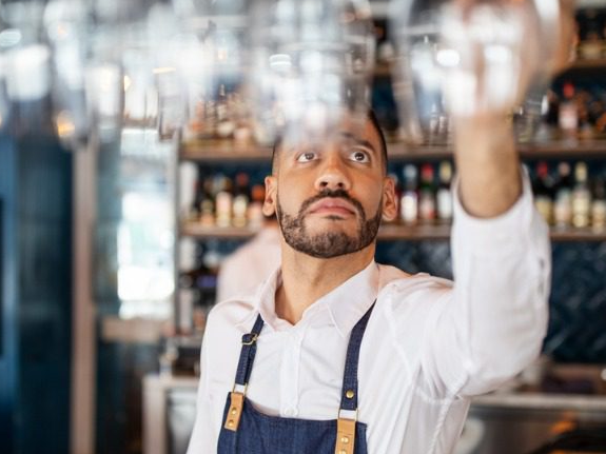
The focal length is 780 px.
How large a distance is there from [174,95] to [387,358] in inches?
23.7

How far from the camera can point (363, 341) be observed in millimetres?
1463

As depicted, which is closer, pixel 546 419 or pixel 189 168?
pixel 546 419

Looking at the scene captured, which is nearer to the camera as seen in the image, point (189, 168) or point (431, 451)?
point (431, 451)

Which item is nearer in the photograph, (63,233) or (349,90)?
(349,90)

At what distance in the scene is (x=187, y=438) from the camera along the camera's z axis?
4.13m

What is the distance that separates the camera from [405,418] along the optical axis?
1.38 meters

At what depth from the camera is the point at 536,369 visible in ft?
13.6

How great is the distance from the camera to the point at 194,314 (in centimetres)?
492

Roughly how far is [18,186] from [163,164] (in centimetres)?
107

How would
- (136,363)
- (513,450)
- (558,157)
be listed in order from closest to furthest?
(513,450), (558,157), (136,363)

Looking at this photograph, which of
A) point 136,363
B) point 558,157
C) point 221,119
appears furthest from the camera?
point 136,363

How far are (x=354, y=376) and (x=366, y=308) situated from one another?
154mm

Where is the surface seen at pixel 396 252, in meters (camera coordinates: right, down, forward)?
(0.58, 0.16, 4.84)

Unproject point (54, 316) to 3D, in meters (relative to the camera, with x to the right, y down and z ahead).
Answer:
(-1.62, 0.58, 5.06)

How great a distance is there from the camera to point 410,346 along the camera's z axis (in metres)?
1.39

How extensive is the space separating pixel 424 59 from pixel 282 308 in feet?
2.75

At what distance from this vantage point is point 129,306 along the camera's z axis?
212 inches

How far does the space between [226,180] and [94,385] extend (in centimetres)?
170

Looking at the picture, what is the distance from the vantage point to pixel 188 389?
4.12 meters

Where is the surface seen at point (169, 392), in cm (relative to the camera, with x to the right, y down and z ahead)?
(-72, 89, 416)

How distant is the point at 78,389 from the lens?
525cm

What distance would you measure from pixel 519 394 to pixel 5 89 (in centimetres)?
321
